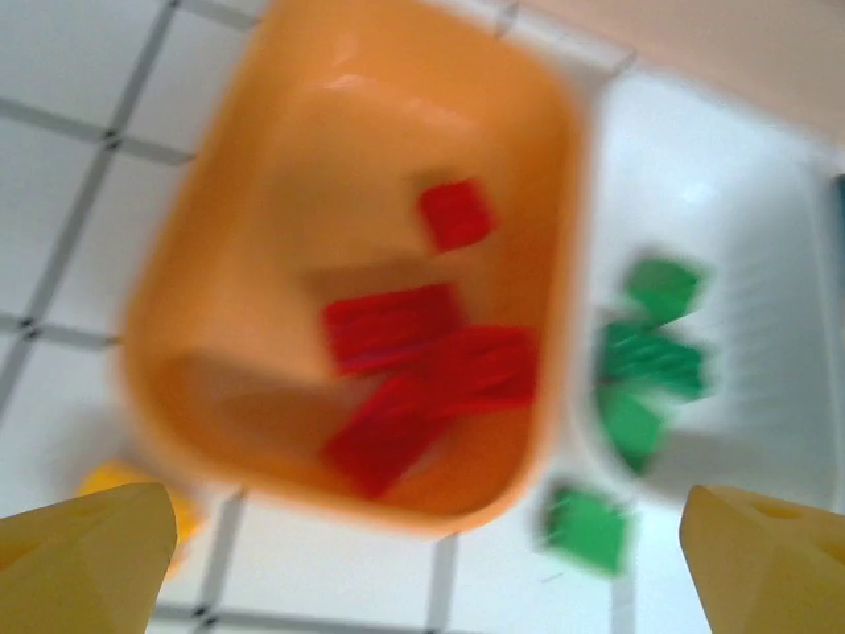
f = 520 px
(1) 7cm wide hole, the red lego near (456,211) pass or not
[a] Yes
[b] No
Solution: a
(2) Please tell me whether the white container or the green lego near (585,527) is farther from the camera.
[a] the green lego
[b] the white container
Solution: b
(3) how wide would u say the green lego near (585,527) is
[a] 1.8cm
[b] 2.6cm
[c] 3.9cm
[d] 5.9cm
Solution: c
